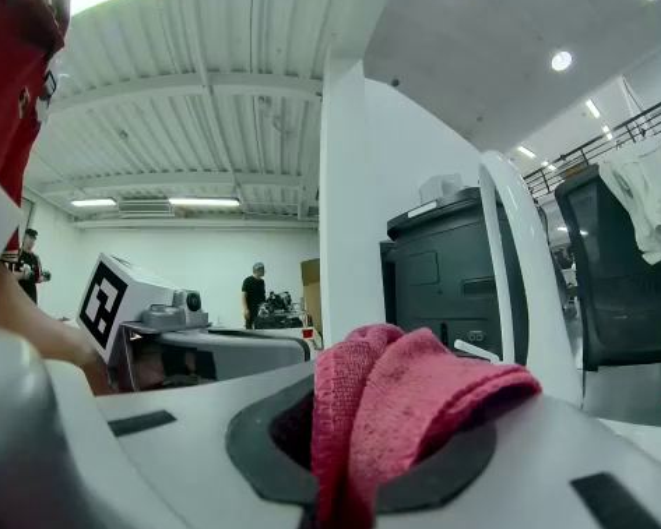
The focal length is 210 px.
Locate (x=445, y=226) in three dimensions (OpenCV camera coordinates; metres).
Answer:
(0.402, -0.132, 0.666)

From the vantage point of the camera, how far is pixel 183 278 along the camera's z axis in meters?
3.70

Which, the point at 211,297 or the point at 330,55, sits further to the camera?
the point at 211,297

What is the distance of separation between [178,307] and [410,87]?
496.5 centimetres

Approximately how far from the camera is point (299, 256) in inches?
160.20

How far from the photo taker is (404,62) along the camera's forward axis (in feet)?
8.79

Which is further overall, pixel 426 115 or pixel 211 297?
pixel 211 297

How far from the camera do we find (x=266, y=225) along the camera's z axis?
4.04 meters

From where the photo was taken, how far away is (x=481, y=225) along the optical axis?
553 millimetres

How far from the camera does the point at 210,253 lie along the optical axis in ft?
12.65

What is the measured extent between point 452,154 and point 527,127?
11.723 ft

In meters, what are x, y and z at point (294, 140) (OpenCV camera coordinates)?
(-0.527, -1.634, 2.565)

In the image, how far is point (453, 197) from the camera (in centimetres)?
59.4

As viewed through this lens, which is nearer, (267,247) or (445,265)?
(445,265)

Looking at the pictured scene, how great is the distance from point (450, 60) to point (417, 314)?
4.51m

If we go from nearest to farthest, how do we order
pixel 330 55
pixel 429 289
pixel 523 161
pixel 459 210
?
pixel 459 210, pixel 429 289, pixel 330 55, pixel 523 161

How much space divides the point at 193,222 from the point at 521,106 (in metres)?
7.27

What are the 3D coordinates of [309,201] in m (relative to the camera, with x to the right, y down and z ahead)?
(-0.403, -1.150, 3.814)

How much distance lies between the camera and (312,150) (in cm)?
261.8

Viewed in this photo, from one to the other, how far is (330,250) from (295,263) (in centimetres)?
322.0

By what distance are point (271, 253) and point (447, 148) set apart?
3429 millimetres

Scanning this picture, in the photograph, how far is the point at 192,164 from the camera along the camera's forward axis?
290.3 centimetres

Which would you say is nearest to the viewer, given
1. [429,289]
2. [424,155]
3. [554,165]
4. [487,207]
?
[487,207]
